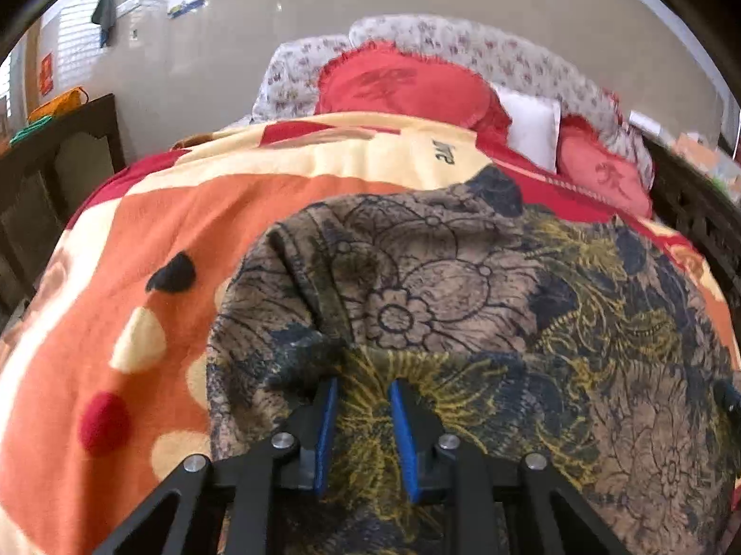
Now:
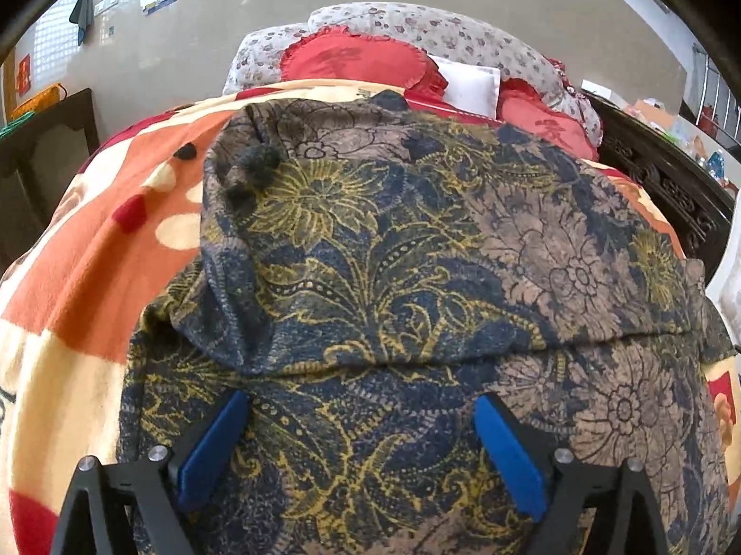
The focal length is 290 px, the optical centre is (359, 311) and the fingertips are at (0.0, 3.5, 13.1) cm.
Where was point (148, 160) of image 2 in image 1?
[132, 260]
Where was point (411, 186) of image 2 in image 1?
[532, 399]
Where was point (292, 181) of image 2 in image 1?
[359, 390]
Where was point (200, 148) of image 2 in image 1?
[203, 265]
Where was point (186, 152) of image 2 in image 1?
[177, 278]
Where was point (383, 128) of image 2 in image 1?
[500, 263]
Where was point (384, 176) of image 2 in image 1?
[498, 384]
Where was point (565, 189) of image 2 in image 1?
[677, 342]
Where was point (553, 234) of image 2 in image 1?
[660, 423]
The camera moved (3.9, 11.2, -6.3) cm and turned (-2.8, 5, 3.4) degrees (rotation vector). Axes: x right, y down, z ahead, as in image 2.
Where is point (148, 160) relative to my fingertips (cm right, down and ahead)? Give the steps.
Match in image 1: (132, 260)
Lens distortion: too large to triangulate
Estimated depth ~ 18.6 cm
Right of the camera ~ -19.4 cm
Down from the camera ~ -13.8 cm
Offset = (right, down, depth) - fingertips = (-19.4, -13.8, 18.6) - (0.0, 3.5, 13.1) = (-19.4, -17.3, 5.5) cm
Would closing now pinch that exact spot? no
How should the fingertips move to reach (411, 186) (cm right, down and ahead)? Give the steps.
Match in image 1: (532, 399)
Lens distortion: too large to triangulate
Estimated depth ~ 18.1 cm
Right of the camera ~ 3.5 cm
Down from the camera ~ -8.4 cm
Offset = (right, down, depth) - fingertips = (3.5, -8.4, 18.1) - (0.0, 3.5, 13.1) = (3.5, -11.9, 5.0) cm
Would closing now pinch that exact spot? no
